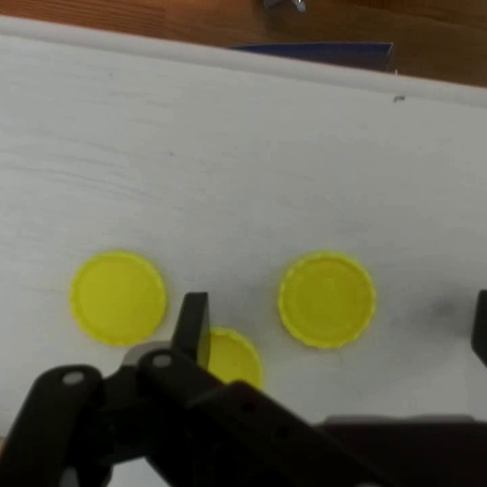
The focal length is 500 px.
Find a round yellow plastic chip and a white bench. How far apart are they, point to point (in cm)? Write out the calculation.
Round yellow plastic chip: pixel (327, 299), depth ≈ 16.3 cm
White bench: pixel (19, 134), depth ≈ 16.0 cm
Offset in the image plane ≈ 11.3 cm
Depth offset = 16.3 − 16.0 = 0.3 cm
Total distance = √(offset in the image plane² + depth offset²) = √(11.3² + 0.3²) = 11.3 cm
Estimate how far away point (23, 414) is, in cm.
9.5
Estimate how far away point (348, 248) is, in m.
0.163
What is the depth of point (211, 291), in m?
0.167
